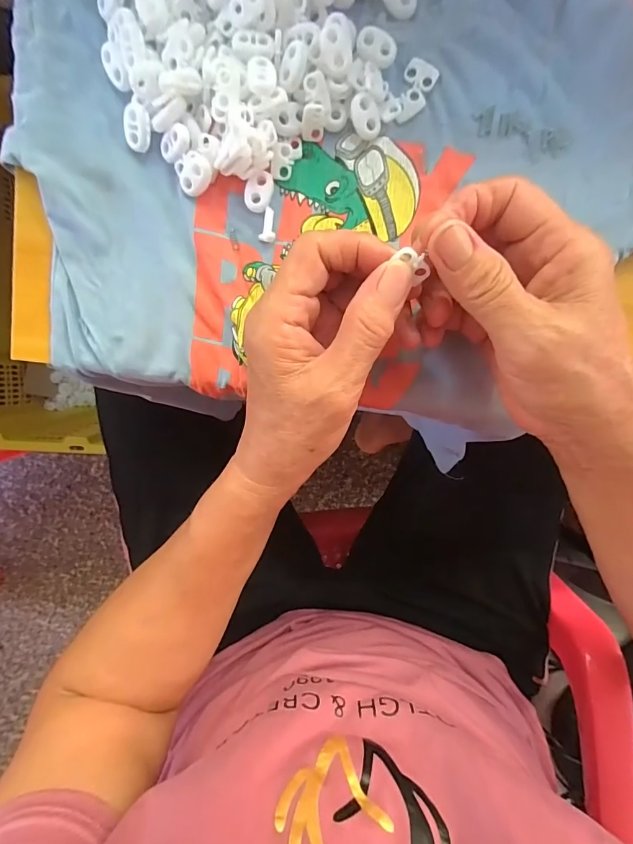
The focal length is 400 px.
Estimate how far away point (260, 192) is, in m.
0.232
